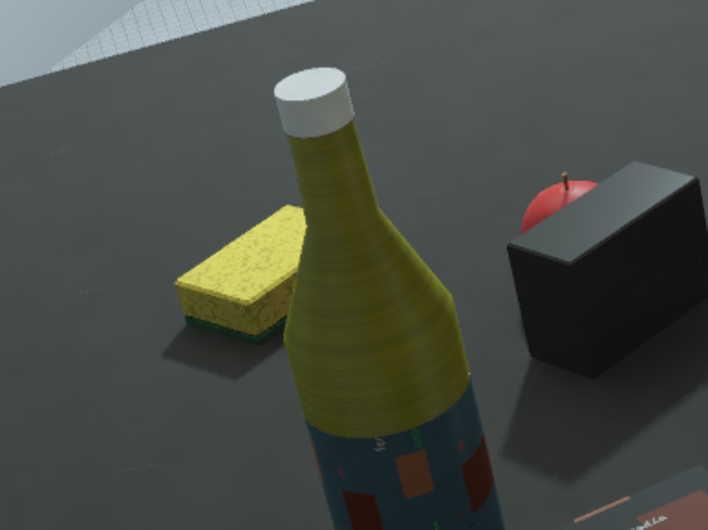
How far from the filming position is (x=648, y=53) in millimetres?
1683

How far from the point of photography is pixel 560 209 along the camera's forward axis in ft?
4.427

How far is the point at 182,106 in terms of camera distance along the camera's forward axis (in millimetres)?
1776

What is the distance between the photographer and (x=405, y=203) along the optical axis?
5.131ft

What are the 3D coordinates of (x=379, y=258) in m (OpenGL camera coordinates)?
(0.011, 0.003, -1.025)

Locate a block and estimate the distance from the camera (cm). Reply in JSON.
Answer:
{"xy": [613, 269], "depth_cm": 131.8}

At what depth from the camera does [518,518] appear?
1231mm

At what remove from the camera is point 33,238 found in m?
1.637

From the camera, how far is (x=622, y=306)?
52.37 inches

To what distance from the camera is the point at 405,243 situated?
104.1cm
